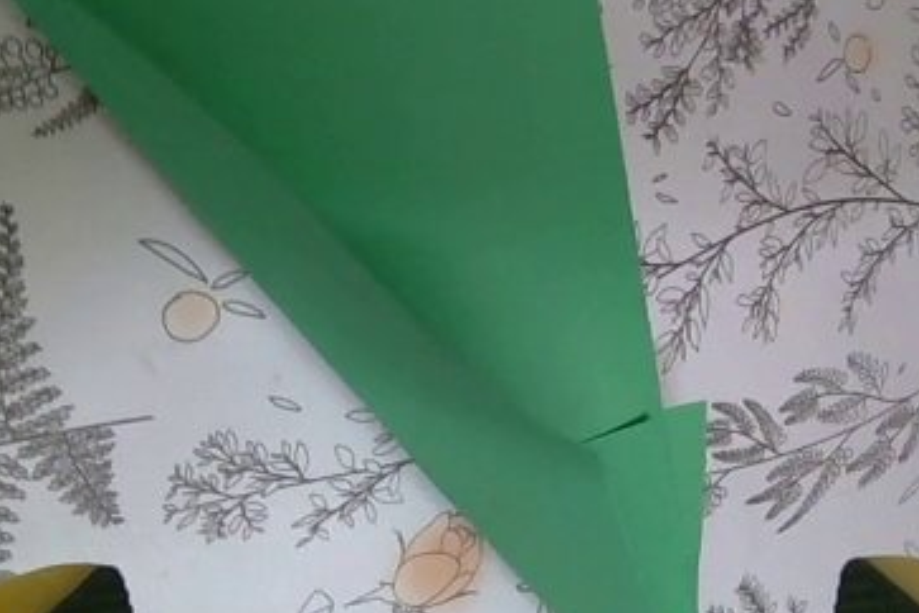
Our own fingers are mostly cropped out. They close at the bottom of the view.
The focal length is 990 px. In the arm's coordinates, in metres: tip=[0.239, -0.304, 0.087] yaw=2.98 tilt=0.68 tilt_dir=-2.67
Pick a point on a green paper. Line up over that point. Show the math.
Green paper: pixel (363, 77)
Where the gripper would land: (227, 435)
Offset right in the image: about 0.021 m
Offset up in the image: about 0.056 m
Image right, in the arm's axes = (cos(yaw), sin(yaw)) = (cos(2.98), sin(2.98)) = (-0.987, 0.161)
Image up, in the arm's axes = (-sin(yaw), cos(yaw)) = (-0.161, -0.987)
Move = offset right * image right + offset up * image up = 0.021 * (-0.987, 0.161) + 0.056 * (-0.161, -0.987) = (-0.030, -0.052) m
Goal = tip + move = (0.239, -0.304) + (-0.030, -0.052) = (0.209, -0.356) m
Distance to move = sqrt((-0.030)^2 + (-0.052)^2) = 0.060 m
Already lined up (within 0.02 m)? 0.060 >= 0.02, so no
